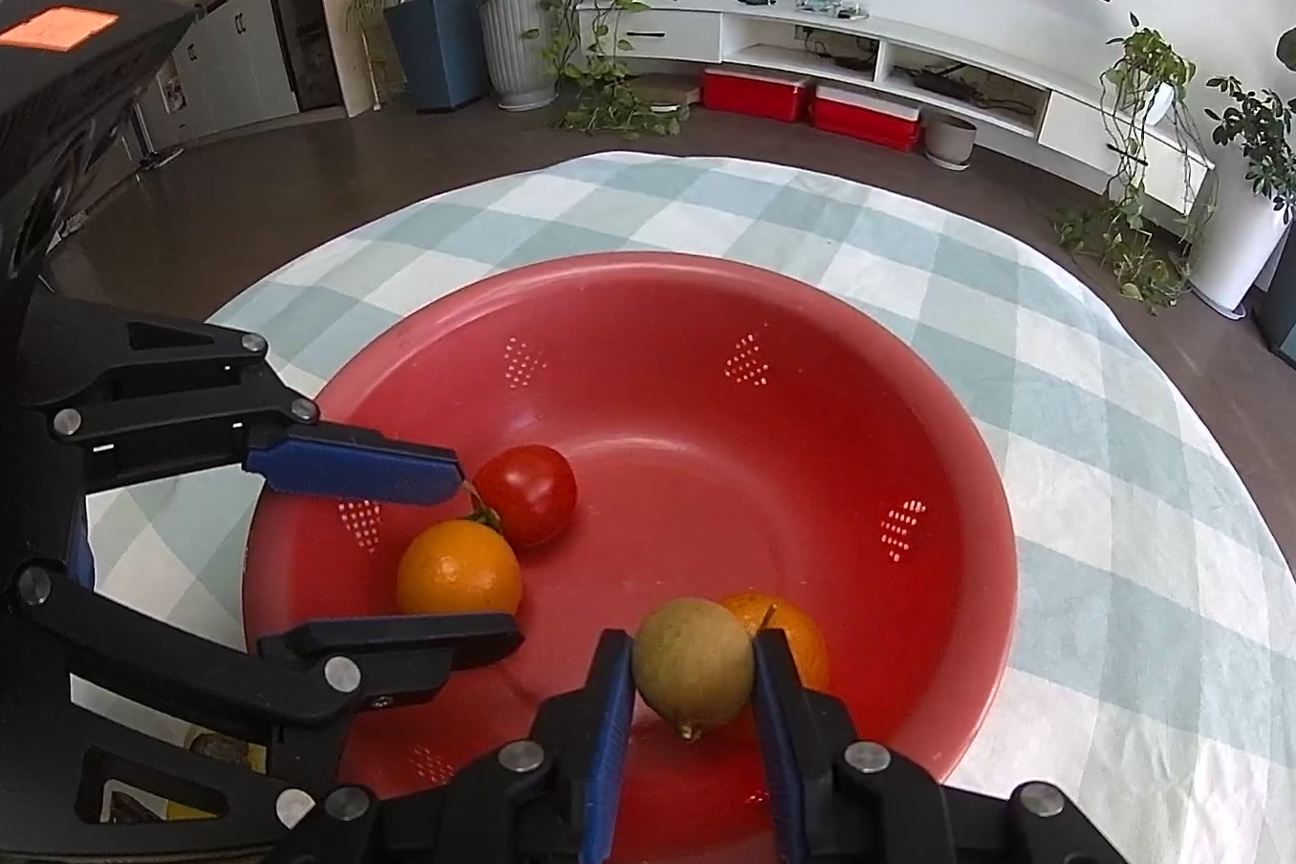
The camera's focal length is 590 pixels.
1. If a finger tracing straight across the picture must touch the big orange near (459, 572) before the greenish-brown fruit near (694, 678), does it start from the right or left?
A: left
B: right
A
2. Trimming the picture from its right side, which would disappear sooner: the greenish-brown fruit near (694, 678) or the big orange near (459, 572)?
A: the big orange
B: the greenish-brown fruit
B
